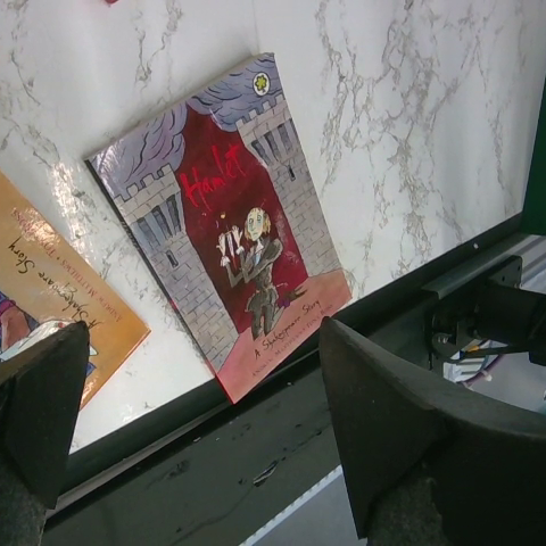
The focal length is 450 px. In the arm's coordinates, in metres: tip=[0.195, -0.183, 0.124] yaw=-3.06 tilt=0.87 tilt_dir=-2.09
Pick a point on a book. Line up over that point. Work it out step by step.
Book: at (209, 188)
Spot straight below the gripper: (94, 279)
Error right in the image ≈ 0.075 m
Error up in the image ≈ 0.046 m
Image right, in the arm's axes = (cos(yaw), sin(yaw)) = (cos(-3.06), sin(-3.06)) = (-0.997, -0.082)
Image up, in the arm's axes = (-sin(yaw), cos(yaw)) = (0.082, -0.997)
Move = error right · image right + error up · image up = 0.075 · (-0.997, -0.082) + 0.046 · (0.082, -0.997) = (-0.071, -0.052) m
New position = tip + move = (0.195, -0.183) + (-0.071, -0.052) = (0.124, -0.235) m
Distance to move = √((-0.071)² + (-0.052)²) = 0.088 m
Lined up before moving (within 0.02 m)? 0.088 ≥ 0.02, so no
